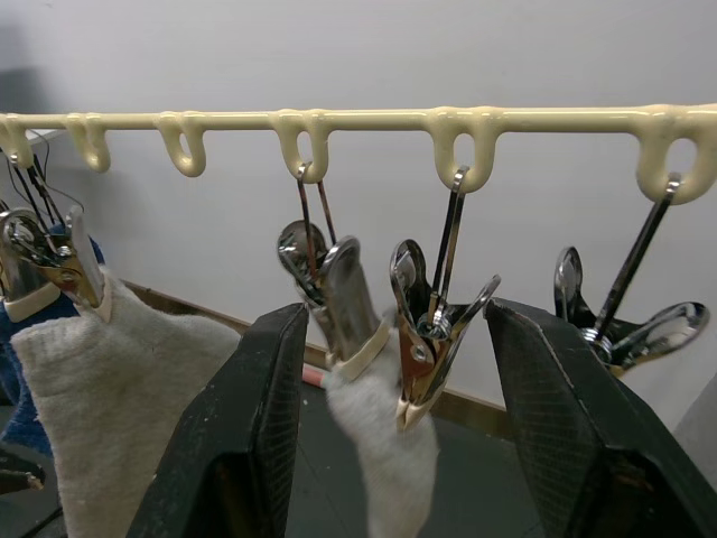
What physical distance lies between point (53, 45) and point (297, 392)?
105.1 cm

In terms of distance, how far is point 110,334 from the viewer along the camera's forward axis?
183 millimetres

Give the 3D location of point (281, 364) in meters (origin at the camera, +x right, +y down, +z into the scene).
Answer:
(-0.014, 0.017, 0.077)

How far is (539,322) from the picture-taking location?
3.28 inches

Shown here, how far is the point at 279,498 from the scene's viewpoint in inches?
2.80

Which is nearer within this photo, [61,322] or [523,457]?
[523,457]

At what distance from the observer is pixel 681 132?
11.0cm

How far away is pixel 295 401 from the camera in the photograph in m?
0.086

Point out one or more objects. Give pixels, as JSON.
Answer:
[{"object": "clip", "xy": [342, 297]}]

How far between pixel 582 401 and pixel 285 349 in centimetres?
4.9

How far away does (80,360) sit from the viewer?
17.5 centimetres

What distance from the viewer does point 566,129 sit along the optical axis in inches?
5.00

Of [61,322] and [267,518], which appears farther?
[61,322]

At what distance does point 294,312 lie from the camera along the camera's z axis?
97 mm

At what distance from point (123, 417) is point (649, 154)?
217mm

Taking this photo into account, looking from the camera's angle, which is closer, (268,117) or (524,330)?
(524,330)

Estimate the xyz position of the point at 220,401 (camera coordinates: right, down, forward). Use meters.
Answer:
(-0.022, 0.021, 0.068)

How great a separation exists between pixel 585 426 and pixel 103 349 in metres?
0.182
